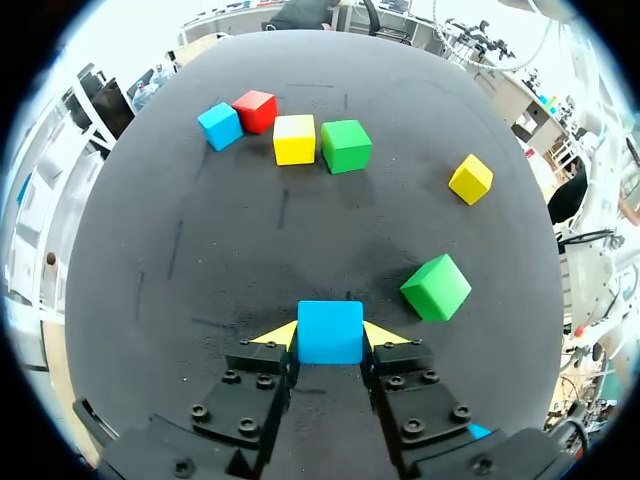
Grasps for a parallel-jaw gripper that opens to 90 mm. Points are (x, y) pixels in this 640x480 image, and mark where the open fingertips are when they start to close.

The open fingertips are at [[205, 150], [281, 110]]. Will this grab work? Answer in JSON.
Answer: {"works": true}

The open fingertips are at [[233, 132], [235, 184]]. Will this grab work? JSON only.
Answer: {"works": false, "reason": "finger_hits_object"}

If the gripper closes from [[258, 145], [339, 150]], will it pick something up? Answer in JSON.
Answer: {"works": false, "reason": "blocked"}

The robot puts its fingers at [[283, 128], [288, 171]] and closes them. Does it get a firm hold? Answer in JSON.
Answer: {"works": true}

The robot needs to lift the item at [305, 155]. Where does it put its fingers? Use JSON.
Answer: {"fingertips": [[271, 171], [319, 128]]}

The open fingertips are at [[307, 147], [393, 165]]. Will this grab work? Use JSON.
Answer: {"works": false, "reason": "blocked"}

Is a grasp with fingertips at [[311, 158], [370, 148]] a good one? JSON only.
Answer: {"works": false, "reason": "blocked"}

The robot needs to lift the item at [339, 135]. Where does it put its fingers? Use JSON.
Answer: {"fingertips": [[320, 171], [374, 160]]}

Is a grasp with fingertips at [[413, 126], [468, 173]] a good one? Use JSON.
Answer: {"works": false, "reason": "finger_hits_object"}

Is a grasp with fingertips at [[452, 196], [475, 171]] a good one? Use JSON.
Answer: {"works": true}

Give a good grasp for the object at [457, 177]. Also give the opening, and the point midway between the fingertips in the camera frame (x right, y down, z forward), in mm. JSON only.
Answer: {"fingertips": [[445, 165], [485, 201]], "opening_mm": 54, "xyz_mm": [132, -59, 166]}

